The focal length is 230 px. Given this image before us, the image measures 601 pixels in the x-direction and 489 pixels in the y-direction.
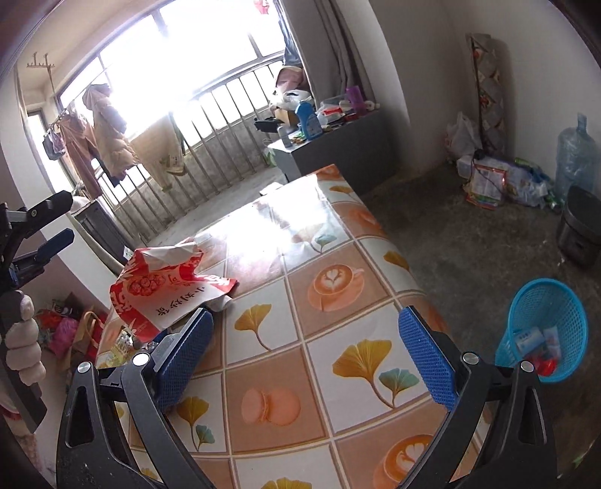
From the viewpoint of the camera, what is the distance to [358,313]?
0.210 meters

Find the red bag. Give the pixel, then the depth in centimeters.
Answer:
(166,292), 26.7 centimeters

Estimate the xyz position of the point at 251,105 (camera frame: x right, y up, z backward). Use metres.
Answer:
(-0.558, 1.385, -1.908)

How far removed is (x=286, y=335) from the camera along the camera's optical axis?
22.4 centimetres

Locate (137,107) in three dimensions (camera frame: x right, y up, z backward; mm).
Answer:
(-1779, 1451, -1572)

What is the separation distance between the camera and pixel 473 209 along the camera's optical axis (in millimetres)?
835

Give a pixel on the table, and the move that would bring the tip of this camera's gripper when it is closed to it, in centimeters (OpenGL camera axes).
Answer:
(338, 241), offset (3.8, 4.4, -16.5)

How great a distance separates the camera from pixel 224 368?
218mm

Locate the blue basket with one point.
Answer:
(544, 330)

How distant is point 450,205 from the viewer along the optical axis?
0.908 m

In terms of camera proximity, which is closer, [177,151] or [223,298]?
[223,298]

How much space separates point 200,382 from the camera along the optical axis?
0.212 meters

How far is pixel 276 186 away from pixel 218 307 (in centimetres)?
109.7

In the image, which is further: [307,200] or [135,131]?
[135,131]

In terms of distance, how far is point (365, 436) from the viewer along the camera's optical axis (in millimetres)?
124

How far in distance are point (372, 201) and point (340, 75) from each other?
80.4 centimetres

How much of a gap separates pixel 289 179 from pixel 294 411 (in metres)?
1.190

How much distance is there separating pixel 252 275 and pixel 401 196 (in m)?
0.993

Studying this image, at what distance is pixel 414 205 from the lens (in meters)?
1.008

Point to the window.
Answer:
[169, 56]

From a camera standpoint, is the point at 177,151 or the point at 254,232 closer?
the point at 254,232
